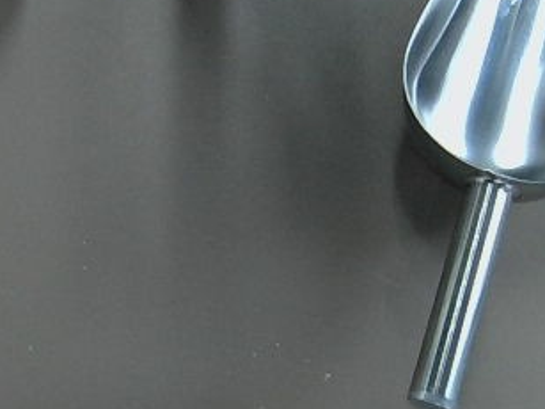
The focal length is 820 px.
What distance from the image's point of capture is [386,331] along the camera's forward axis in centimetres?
36.8

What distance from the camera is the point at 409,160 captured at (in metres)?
0.388

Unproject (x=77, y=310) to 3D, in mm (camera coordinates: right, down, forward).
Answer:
(-89, 48, 368)

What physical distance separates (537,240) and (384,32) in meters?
0.119

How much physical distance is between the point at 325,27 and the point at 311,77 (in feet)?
0.085

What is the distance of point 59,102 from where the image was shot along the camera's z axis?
39.3 cm

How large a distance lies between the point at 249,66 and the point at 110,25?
71 mm

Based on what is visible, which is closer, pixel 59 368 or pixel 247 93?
pixel 59 368

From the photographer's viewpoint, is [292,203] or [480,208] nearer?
[480,208]

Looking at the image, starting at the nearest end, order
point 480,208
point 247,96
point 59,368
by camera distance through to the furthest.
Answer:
point 480,208, point 59,368, point 247,96

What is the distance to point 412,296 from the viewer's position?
37.3cm

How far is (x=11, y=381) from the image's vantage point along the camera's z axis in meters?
0.360

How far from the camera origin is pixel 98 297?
0.370 metres

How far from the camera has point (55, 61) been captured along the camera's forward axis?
398 mm

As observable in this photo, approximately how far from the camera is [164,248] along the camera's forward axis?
37.6 cm

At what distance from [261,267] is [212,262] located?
2.3cm

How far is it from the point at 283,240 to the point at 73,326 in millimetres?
104

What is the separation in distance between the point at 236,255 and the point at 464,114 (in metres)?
0.115

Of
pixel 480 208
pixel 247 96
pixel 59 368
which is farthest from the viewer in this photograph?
pixel 247 96

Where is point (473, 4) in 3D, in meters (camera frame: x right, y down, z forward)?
(0.087, -0.087, 0.379)

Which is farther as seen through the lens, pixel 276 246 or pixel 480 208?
pixel 276 246

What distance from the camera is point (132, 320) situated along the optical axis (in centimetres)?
36.7

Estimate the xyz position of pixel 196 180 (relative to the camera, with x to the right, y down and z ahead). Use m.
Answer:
(-0.036, -0.011, 0.384)
